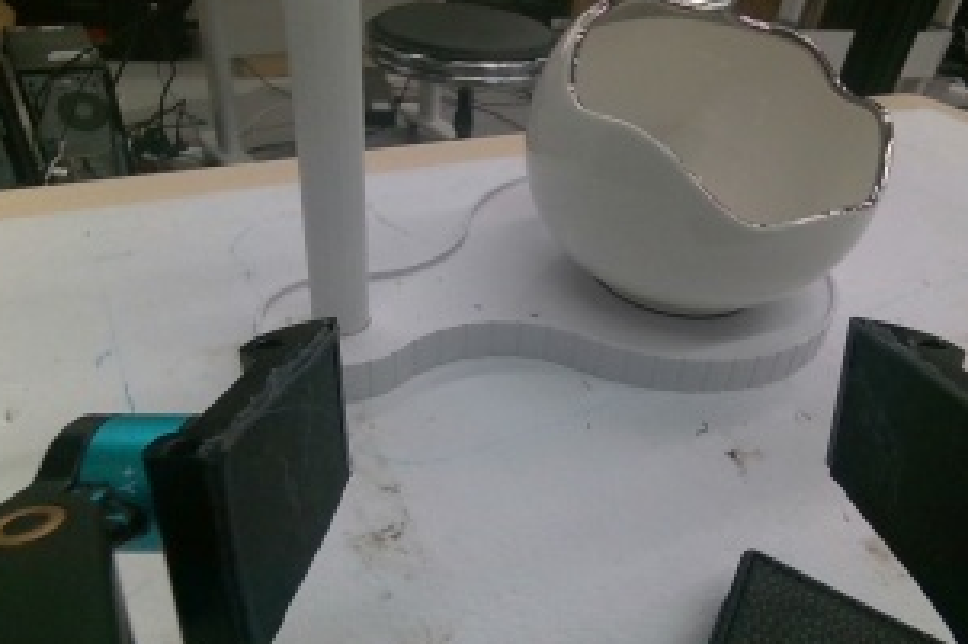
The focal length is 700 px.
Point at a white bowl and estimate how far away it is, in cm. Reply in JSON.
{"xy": [709, 155], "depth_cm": 31.2}
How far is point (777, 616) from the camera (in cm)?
17.0
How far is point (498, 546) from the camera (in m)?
0.197
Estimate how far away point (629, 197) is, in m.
0.225
